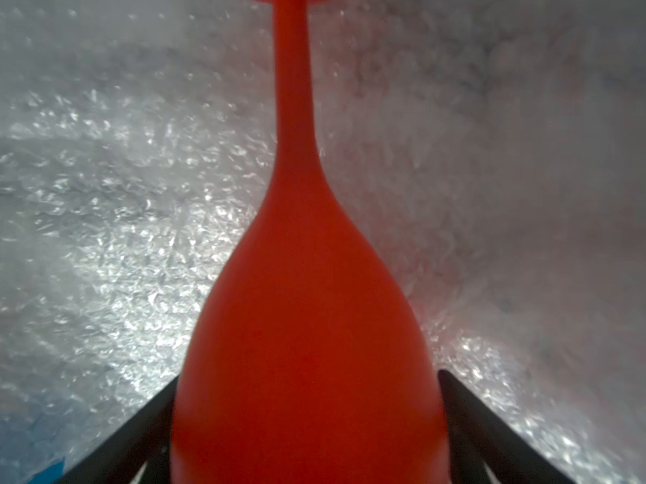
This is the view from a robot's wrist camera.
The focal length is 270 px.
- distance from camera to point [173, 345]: 15.3 cm
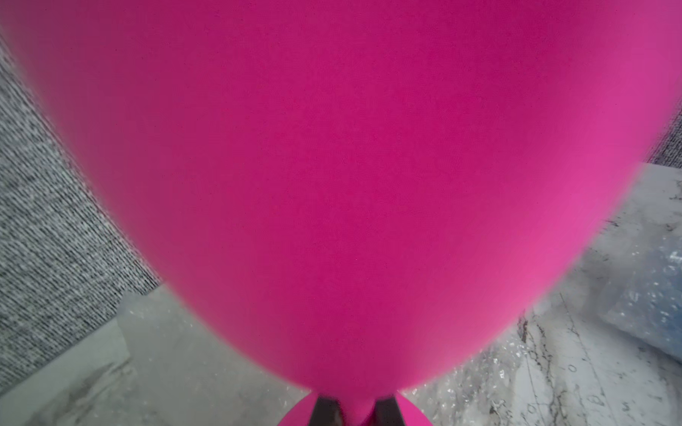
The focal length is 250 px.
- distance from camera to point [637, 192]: 33.6 cm
